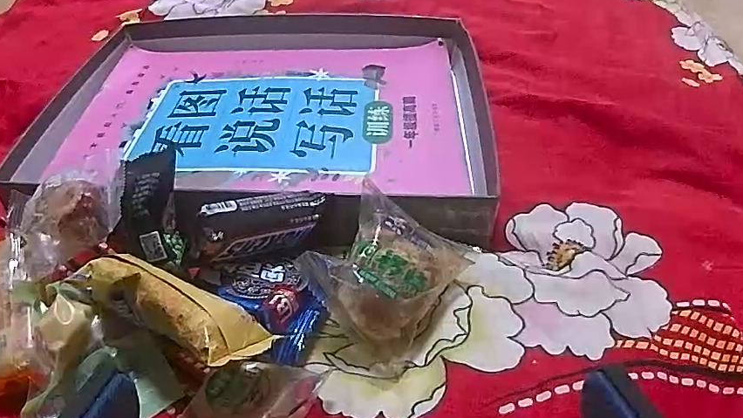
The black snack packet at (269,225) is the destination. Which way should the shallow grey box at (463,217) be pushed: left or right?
left

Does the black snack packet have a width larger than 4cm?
nope

